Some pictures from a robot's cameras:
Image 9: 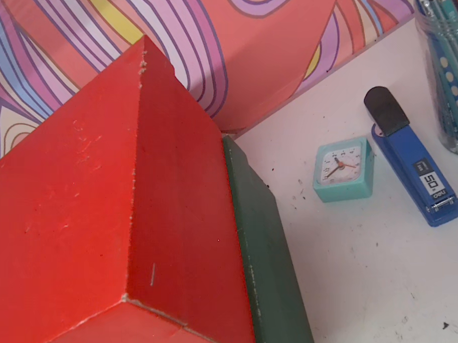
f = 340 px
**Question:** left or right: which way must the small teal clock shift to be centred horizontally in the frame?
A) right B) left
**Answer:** B)

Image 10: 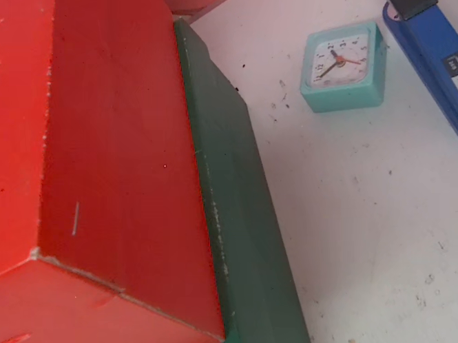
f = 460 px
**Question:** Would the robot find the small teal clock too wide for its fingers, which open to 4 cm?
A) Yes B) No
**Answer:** A)

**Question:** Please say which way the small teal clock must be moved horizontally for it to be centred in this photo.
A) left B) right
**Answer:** A)

